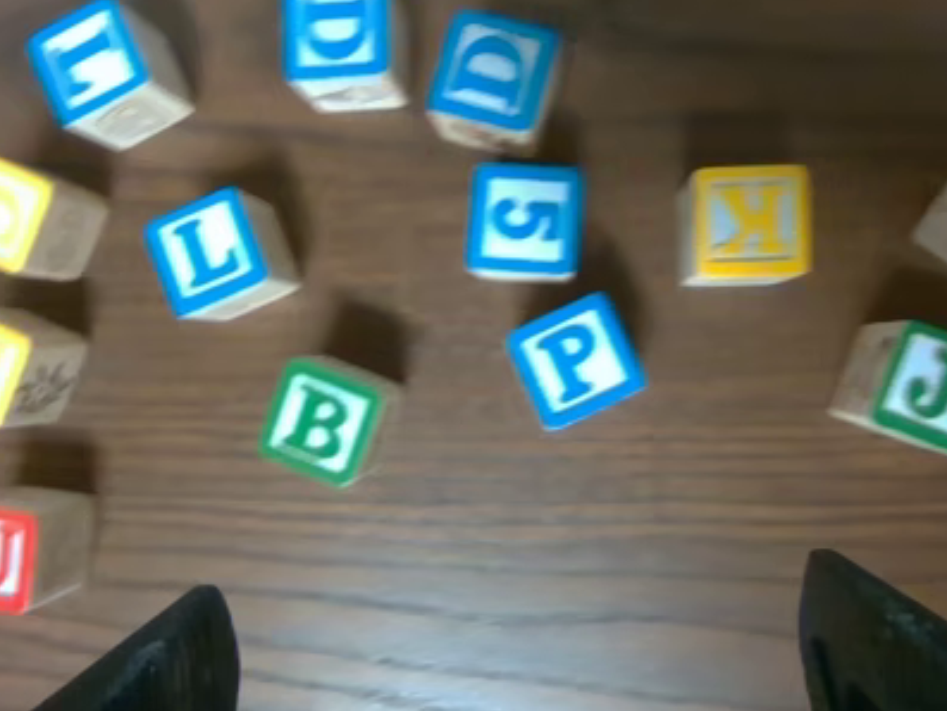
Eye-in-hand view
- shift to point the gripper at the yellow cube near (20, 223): 144 mm left, then 11 mm up
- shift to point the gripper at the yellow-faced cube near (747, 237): 69 mm right, then 12 mm up
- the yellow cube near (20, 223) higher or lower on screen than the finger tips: higher
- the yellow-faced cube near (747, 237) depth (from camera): 212 mm
